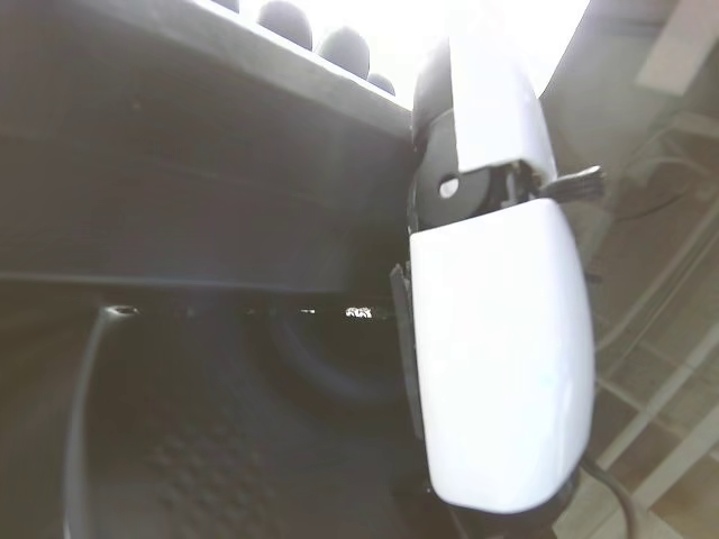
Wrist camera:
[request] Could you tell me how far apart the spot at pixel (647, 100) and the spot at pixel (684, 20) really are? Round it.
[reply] 0.3 m.
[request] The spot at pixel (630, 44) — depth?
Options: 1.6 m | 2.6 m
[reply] 1.6 m
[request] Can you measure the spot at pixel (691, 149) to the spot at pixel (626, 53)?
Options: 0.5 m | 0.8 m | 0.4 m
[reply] 0.5 m
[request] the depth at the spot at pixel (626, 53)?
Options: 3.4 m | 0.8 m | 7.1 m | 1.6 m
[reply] 1.6 m
